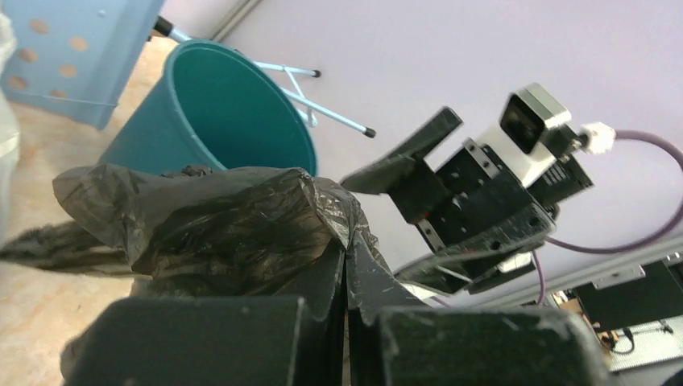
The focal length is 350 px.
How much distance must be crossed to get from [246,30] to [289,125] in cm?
55.4

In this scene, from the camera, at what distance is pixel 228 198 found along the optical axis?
14.4 centimetres

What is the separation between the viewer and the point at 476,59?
0.78 metres

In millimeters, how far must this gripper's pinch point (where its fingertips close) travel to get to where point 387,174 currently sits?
170

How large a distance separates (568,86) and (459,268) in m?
0.66

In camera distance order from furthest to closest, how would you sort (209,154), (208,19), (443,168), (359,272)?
1. (208,19)
2. (209,154)
3. (443,168)
4. (359,272)

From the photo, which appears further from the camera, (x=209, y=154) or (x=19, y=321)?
(x=19, y=321)

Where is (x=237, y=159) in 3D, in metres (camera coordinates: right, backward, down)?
(-0.199, -0.628, -0.060)

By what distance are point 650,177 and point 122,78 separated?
98.7 cm

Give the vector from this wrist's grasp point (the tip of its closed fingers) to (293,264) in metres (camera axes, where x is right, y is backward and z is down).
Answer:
(-0.023, 0.000, 0.012)

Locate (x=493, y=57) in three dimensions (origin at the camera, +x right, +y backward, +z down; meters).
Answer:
(0.325, -0.770, -0.302)

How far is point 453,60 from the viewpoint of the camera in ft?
2.63

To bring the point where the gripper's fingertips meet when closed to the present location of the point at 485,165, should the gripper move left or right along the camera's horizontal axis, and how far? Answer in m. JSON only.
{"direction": "right", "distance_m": 0.117}

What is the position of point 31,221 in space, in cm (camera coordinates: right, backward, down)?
(-40.7, -44.4, 3.7)

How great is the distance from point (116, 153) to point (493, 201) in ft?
1.47

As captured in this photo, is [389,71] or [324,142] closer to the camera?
[389,71]

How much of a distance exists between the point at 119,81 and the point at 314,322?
612mm

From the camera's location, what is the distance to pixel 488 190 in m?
0.28

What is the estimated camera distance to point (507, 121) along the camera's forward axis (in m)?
0.28

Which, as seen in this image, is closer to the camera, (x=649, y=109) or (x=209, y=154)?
(x=209, y=154)

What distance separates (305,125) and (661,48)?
69.8cm

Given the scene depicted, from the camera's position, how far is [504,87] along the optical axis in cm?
77.7

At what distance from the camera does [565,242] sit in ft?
2.61

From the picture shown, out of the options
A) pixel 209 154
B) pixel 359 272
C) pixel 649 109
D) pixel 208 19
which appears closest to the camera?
pixel 359 272

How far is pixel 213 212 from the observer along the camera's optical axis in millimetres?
146

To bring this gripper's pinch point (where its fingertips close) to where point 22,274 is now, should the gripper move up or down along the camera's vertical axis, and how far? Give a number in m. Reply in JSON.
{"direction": "down", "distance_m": 0.078}

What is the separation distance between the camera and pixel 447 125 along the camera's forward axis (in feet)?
0.99
